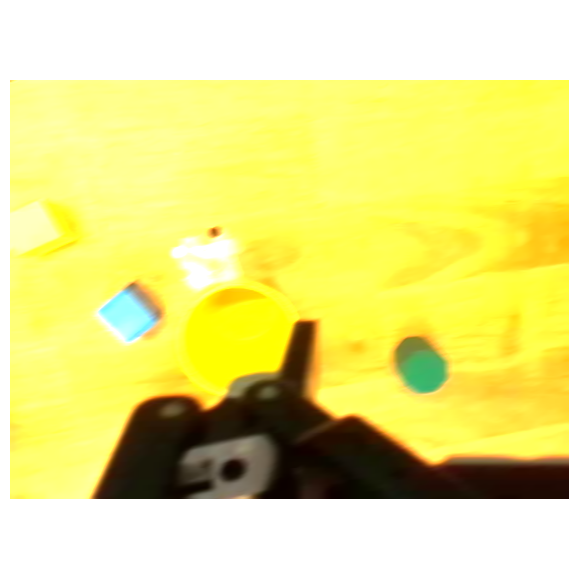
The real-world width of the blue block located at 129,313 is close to 3.7 cm.
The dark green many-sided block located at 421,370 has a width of 5.2 cm.
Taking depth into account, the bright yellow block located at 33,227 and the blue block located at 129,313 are 8.6 cm apart.
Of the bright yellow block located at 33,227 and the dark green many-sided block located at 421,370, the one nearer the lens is the bright yellow block.
